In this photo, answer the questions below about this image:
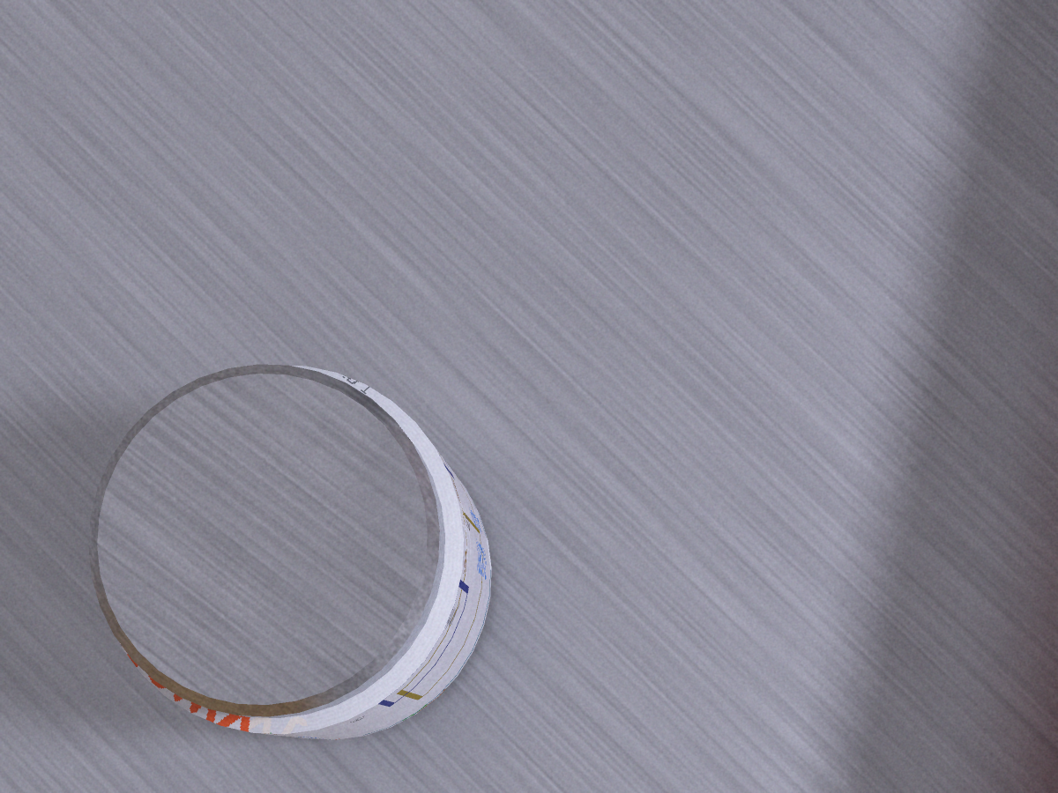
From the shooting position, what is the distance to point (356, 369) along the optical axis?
56.4cm

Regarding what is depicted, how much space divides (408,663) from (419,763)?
0.080 meters

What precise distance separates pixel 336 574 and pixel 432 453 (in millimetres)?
34

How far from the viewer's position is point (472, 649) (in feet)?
1.785

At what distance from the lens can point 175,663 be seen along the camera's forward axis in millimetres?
460

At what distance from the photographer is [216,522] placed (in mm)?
463

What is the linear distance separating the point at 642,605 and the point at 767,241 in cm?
8.3

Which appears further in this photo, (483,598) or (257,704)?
(483,598)

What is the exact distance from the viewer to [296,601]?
0.460 meters

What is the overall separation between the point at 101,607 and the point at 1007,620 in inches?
7.67

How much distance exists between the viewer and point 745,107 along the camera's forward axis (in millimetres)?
567

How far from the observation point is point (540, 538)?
55.7 centimetres

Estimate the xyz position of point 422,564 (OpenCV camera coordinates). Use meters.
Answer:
(-0.019, 0.029, 0.460)

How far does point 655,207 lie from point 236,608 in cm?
15.2

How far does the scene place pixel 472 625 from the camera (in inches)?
20.65

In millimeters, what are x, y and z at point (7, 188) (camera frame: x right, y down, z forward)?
(-114, -45, 574)

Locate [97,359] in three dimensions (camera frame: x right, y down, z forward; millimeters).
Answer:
(-93, -8, 568)

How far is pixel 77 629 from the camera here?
22.03 inches

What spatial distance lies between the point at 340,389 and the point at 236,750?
0.120 metres

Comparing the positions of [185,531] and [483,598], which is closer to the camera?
[185,531]

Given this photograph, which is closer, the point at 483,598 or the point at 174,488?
the point at 174,488
